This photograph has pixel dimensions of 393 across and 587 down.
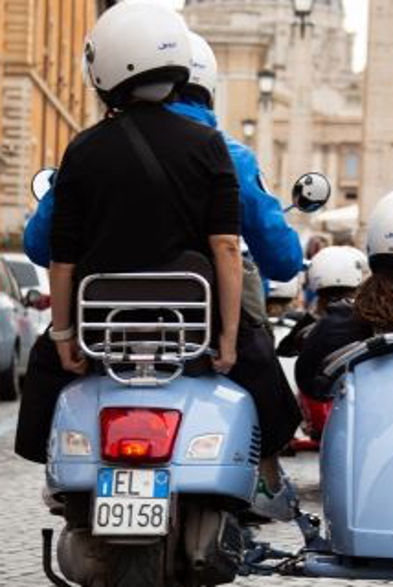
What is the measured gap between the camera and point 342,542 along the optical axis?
575 centimetres

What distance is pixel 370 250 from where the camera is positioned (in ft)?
21.4

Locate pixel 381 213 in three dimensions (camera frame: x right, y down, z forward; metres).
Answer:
(0.58, -0.25, 6.49)

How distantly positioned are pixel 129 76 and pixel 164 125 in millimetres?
174

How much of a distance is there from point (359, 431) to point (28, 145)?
131ft

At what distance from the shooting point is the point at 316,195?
6.64m

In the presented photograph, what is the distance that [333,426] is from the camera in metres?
6.00

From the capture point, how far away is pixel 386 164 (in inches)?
1023

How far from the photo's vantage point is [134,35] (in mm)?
5868

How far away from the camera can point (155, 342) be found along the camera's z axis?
5.63 meters

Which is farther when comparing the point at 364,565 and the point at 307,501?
the point at 307,501

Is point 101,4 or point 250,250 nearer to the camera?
point 250,250

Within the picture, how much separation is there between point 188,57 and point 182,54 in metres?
0.03

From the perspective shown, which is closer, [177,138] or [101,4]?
[177,138]

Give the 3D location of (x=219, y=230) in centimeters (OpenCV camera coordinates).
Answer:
(6, -18, 583)

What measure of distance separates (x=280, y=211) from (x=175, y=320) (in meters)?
0.65

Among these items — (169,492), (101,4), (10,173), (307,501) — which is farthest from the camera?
(101,4)

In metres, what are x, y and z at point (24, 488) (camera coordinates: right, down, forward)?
(-0.89, 1.01, 10.85)

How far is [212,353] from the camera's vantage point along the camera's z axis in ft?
19.0

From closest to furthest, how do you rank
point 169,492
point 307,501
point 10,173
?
point 169,492 < point 307,501 < point 10,173

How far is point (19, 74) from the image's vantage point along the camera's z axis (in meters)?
45.3

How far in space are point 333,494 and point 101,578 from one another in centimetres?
70

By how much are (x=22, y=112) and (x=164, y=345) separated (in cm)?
3972
